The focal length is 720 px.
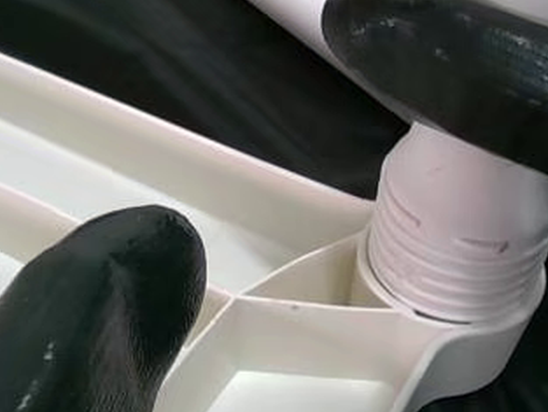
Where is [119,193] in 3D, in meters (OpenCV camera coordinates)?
(-0.054, -0.004, 0.257)

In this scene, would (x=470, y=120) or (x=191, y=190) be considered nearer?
(x=470, y=120)

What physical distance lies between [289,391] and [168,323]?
0.348 feet

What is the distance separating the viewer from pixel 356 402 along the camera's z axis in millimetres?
189

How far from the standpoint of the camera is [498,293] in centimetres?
18.6

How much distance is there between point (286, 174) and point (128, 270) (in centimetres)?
15.7

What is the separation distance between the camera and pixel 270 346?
19.0 centimetres

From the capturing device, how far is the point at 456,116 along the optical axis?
143 millimetres

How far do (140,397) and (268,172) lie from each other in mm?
161

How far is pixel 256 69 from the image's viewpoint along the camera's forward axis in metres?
0.335

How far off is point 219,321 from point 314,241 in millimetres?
63

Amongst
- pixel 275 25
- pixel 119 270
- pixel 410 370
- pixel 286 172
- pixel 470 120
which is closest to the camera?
pixel 119 270

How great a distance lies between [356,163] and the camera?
285mm

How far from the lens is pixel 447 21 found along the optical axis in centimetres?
13.6

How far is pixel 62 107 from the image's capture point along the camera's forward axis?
28.3 centimetres

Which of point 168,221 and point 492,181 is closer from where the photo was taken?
point 168,221

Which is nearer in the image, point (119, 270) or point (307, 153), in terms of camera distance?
point (119, 270)

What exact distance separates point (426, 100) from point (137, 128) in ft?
0.481

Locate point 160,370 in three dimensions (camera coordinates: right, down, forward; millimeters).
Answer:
(-14, 20, 90)

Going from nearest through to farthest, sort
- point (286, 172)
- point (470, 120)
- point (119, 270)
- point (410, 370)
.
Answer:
point (119, 270)
point (470, 120)
point (410, 370)
point (286, 172)

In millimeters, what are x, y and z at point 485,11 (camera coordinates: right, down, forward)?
(42, -38, 134)

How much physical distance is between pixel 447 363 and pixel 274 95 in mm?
167

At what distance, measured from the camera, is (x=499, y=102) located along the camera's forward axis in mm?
132
